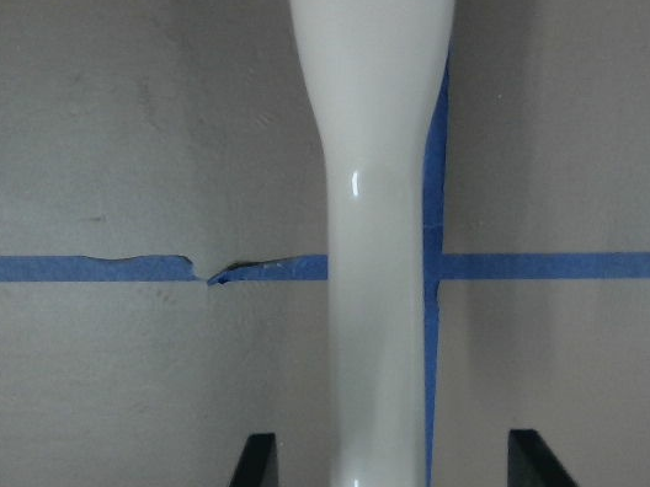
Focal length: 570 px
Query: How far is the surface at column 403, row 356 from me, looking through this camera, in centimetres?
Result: 13.6
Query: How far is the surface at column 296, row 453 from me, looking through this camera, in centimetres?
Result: 23.1
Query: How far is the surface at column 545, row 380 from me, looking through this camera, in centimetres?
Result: 21.3
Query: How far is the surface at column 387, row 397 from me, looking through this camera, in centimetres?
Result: 13.5
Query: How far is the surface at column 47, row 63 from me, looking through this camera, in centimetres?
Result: 18.5
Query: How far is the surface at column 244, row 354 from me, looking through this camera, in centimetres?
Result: 21.7
